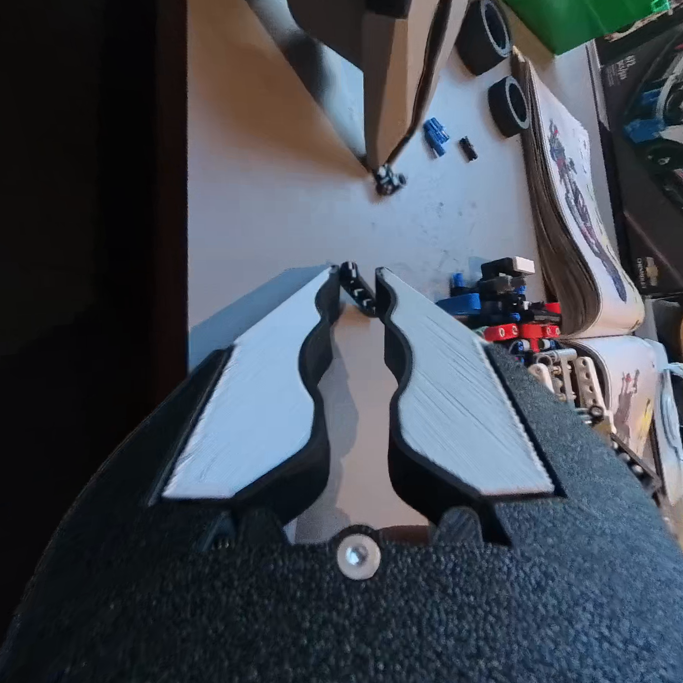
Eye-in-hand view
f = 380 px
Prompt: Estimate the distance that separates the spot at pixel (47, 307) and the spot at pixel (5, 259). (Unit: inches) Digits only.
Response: 0.8

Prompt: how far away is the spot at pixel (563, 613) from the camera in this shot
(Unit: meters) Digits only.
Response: 0.048

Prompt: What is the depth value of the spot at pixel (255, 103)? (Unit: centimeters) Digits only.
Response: 13.9

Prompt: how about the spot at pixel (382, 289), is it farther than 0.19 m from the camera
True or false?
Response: false

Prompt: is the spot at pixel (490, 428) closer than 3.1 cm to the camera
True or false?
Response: false

